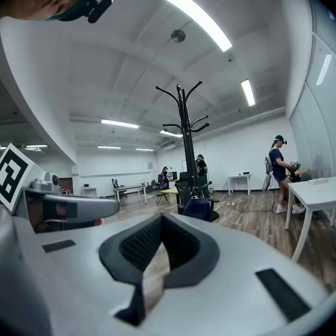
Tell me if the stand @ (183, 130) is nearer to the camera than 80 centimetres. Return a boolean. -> True
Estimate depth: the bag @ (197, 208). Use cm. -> It's 43.3 centimetres away.
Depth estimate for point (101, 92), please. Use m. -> Maybe 2.155 metres.
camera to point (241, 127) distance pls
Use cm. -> It's 344.5 centimetres away.
